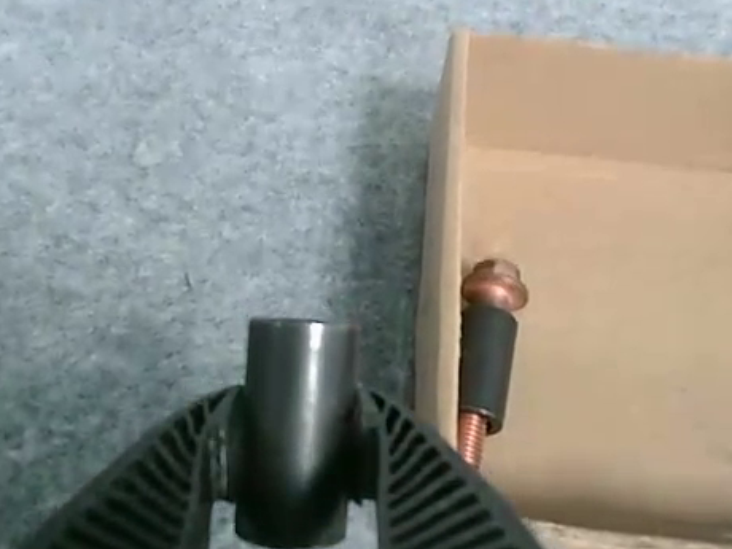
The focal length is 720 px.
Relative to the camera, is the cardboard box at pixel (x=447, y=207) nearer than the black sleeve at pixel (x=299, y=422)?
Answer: No.
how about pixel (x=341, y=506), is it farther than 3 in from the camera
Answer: Yes.
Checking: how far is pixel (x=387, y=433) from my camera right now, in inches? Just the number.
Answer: 4.2
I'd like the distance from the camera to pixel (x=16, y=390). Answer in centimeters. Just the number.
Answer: 20.0
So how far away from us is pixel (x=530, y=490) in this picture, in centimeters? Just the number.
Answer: 19.7
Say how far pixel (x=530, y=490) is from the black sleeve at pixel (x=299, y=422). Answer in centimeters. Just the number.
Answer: 11.4
